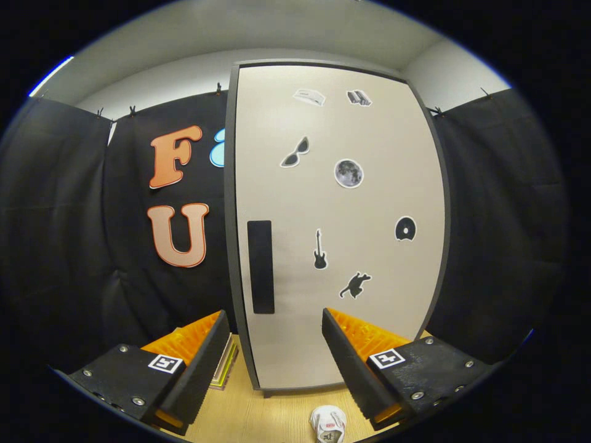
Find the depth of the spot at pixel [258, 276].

About 23.7 cm.

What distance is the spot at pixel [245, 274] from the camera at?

About 26.3 cm.

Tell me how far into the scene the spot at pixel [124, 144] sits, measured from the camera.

About 70.7 cm.

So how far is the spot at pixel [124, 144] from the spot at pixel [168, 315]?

About 106.8 cm.

